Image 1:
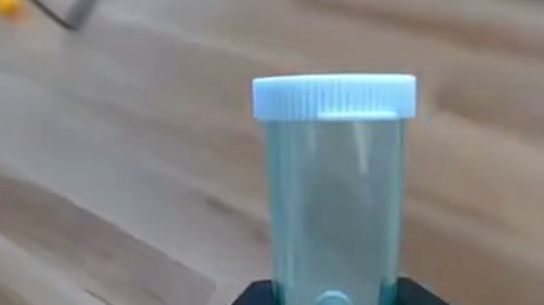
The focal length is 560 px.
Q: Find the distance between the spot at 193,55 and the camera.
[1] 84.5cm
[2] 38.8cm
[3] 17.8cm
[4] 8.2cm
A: 2
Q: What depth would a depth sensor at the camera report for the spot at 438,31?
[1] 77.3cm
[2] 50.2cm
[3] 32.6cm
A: 3
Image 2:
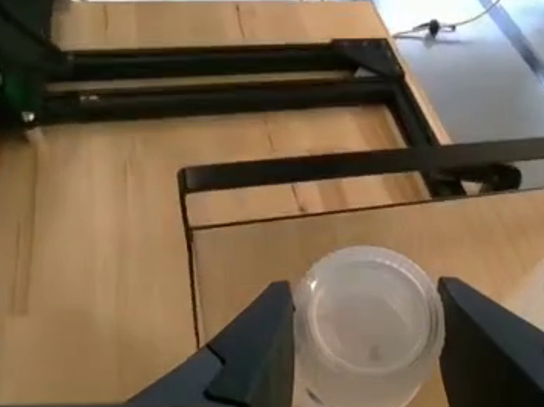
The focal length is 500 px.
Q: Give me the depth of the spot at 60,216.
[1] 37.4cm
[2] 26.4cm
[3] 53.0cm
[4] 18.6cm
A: 1
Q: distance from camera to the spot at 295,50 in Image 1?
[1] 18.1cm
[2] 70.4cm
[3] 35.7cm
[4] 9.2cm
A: 3
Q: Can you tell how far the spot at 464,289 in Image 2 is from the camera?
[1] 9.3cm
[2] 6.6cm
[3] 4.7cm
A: 1
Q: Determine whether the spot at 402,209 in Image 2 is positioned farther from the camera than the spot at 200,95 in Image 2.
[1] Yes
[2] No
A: 2
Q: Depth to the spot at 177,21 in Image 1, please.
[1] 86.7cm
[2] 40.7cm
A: 2
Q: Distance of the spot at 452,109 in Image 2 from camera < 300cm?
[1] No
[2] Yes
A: 2
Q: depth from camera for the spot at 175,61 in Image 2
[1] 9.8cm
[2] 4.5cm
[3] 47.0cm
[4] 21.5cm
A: 3
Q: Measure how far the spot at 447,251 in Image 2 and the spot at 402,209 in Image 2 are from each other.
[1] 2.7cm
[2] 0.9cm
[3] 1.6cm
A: 1
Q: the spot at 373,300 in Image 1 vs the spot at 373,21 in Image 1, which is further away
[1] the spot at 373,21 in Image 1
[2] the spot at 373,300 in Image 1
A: 1
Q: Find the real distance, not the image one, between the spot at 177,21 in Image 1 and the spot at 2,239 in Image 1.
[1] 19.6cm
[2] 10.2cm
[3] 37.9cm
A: 1
